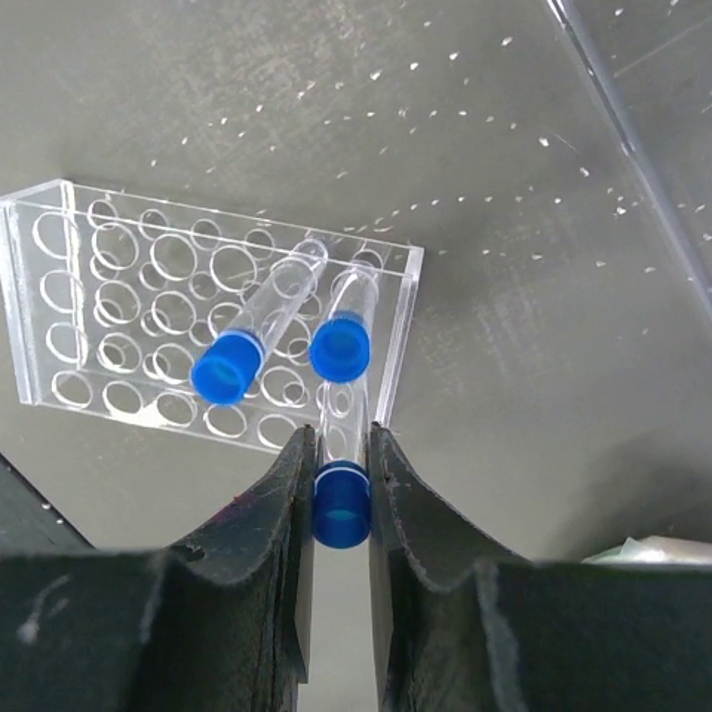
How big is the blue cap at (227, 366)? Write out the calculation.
Real span ≈ 1.8 cm
Opposite edges: (207, 400), (247, 334)
Span in the image = √((247 − 207)² + (400 − 334)²) = 77 px
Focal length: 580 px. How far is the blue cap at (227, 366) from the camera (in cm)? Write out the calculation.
Distance from the camera = focal length × real span / span in the image = 580 × 1.8 / 77 = 13.6 cm
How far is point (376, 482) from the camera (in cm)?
10.7
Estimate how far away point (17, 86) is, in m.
0.19
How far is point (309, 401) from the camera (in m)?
0.22
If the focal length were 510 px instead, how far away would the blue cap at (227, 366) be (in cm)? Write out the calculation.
Distance from the camera = focal length × real span / span in the image = 510 × 1.8 / 77 = 11.9 cm
